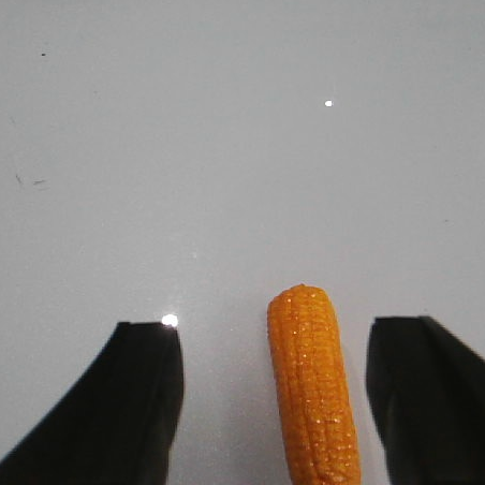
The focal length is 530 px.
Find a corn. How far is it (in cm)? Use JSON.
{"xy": [319, 430], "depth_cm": 27.8}
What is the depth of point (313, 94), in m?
0.535
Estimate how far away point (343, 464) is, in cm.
27.1
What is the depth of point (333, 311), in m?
0.330
